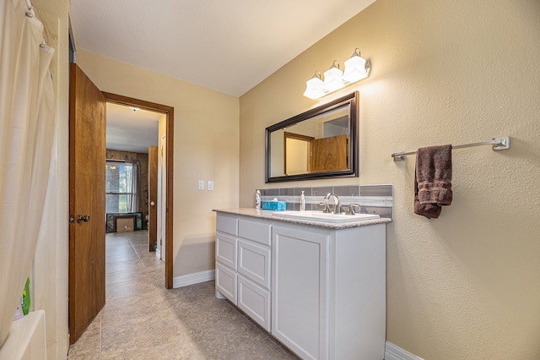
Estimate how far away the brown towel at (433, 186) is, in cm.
120.6
